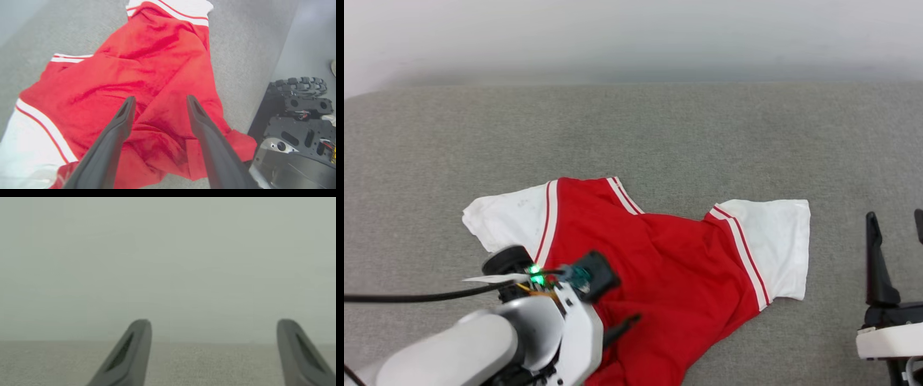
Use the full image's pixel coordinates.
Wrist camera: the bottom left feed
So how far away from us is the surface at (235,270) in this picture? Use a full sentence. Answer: The surface at (235,270) appears at a camera distance of 23.7 inches.
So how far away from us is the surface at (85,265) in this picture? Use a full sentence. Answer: The surface at (85,265) appears at a camera distance of 26.4 inches.
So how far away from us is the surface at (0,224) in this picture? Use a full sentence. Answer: The surface at (0,224) appears at a camera distance of 27.0 inches.
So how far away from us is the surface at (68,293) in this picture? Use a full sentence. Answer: The surface at (68,293) appears at a camera distance of 27.6 inches.
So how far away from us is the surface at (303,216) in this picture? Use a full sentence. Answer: The surface at (303,216) appears at a camera distance of 21.3 inches.
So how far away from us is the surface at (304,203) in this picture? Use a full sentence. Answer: The surface at (304,203) appears at a camera distance of 21.1 inches.
